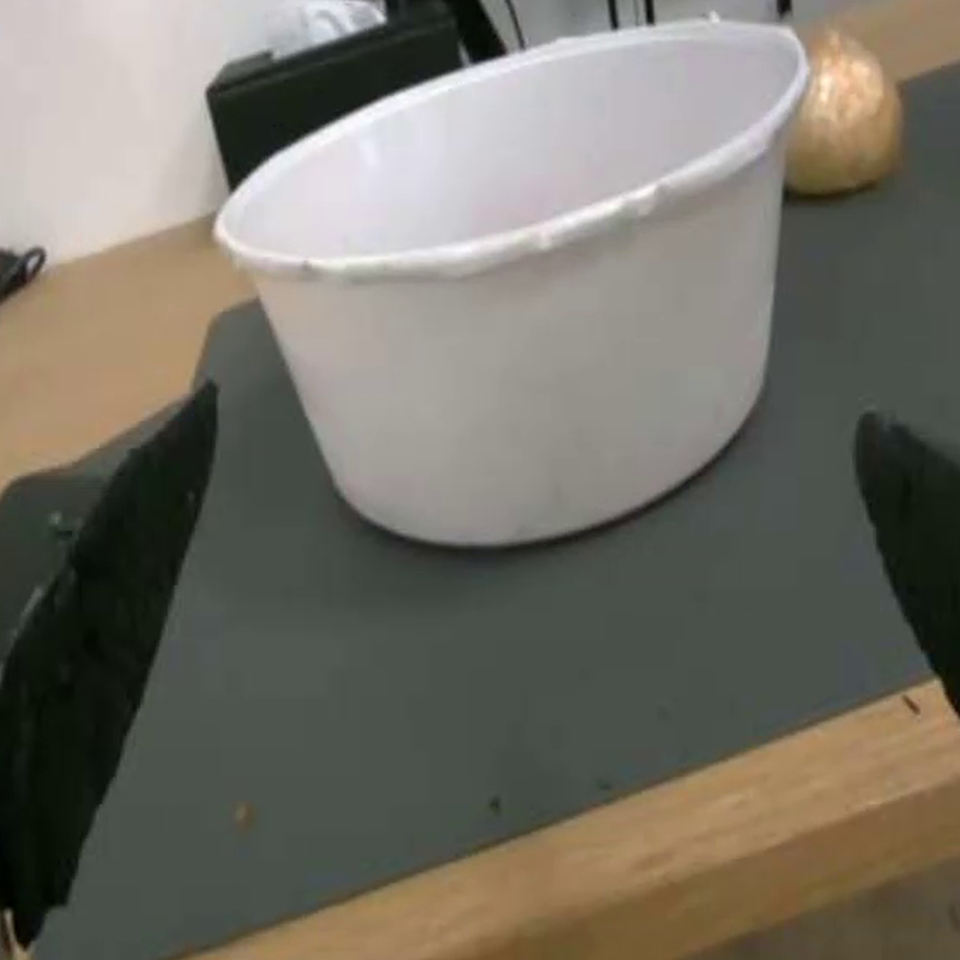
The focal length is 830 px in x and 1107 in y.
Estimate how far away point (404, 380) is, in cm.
25.6
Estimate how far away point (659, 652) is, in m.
0.24
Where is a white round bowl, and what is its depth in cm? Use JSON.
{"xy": [538, 279], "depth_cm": 23.3}
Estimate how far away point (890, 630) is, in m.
0.22
